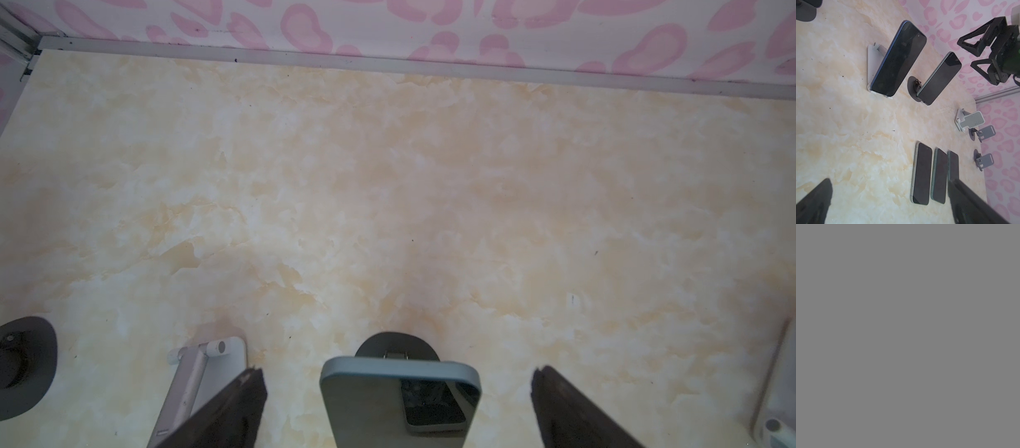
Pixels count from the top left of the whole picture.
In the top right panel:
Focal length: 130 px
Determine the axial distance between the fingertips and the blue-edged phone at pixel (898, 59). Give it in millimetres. 225 mm
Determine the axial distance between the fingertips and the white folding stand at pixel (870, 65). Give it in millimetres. 276 mm
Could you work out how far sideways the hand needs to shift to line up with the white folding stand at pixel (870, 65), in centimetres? 4.5 cm left
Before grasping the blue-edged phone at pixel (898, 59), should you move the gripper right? yes
